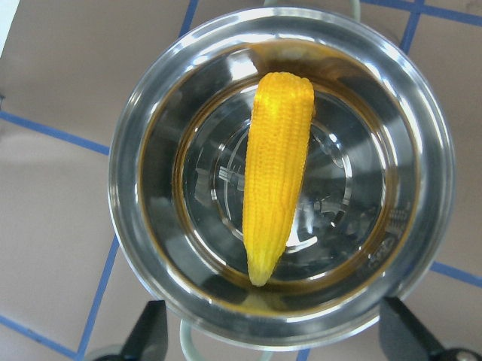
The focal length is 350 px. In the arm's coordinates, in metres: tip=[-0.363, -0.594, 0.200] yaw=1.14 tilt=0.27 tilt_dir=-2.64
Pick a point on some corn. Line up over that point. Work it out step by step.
Corn: pixel (279, 134)
Going straight down, the gripper lands at: (295, 255)
Error right in the picture ≈ -0.006 m
Error up in the picture ≈ 0.097 m
Picture right, in the arm's axes = (cos(yaw), sin(yaw)) = (cos(1.14), sin(1.14)) = (0.418, 0.909)
Picture up, in the arm's axes = (-sin(yaw), cos(yaw)) = (-0.909, 0.418)
Move = error right × picture right + error up × picture up = -0.006 × (0.418, 0.909) + 0.097 × (-0.909, 0.418) = (-0.091, 0.035) m
Target = tip + move = (-0.363, -0.594) + (-0.091, 0.035) = (-0.454, -0.559) m
Distance to move = √((-0.091)² + 0.035²) = 0.097 m
Lined up before the move (within 0.02 m)? 0.097 ≥ 0.02, so no
